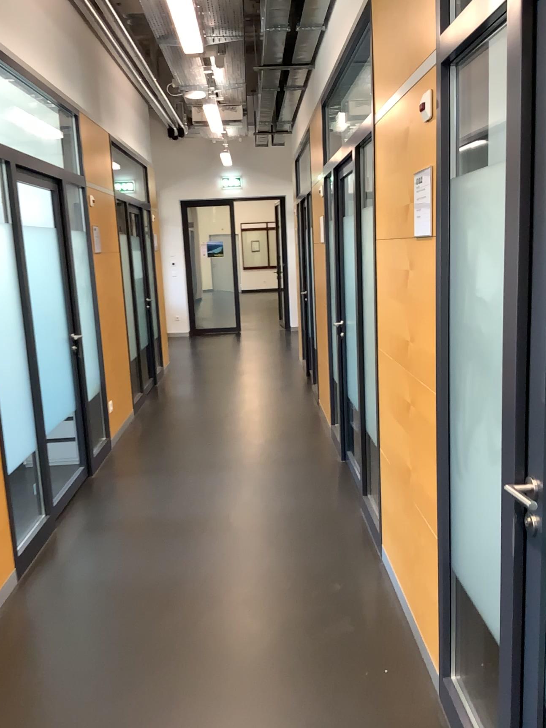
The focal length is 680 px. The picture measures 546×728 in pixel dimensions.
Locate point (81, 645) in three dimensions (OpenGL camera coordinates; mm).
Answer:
(-773, -1136, -2731)

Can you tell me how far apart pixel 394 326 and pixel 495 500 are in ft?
3.91

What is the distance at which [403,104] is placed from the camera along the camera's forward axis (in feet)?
8.06

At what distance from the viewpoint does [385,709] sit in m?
2.27

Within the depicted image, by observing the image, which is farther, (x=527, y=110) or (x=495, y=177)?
(x=495, y=177)

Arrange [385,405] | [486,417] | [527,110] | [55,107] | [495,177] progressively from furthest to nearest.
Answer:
[55,107], [385,405], [486,417], [495,177], [527,110]

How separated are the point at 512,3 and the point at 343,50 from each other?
112 inches

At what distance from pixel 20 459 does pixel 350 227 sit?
2.43m

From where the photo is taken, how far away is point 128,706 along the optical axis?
2.36 meters

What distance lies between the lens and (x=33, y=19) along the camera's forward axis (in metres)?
4.00

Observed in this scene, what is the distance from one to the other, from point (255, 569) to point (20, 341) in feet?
5.33

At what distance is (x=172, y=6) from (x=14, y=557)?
3103 mm

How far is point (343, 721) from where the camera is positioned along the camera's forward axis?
7.32 feet

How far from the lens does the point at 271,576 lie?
3223mm

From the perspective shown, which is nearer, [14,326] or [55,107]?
[14,326]

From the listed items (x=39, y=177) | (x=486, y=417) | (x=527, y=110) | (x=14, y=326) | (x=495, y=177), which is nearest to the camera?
(x=527, y=110)

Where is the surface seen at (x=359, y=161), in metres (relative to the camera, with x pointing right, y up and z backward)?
(0.53, 1.23, -4.10)

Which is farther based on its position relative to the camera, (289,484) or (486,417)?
(289,484)

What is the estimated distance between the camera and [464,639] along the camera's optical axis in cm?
205

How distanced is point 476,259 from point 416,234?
555 mm

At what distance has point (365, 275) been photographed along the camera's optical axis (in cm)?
378

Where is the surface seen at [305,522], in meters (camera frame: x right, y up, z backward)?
(0.19, -0.90, -3.83)

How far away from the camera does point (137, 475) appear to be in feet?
15.6
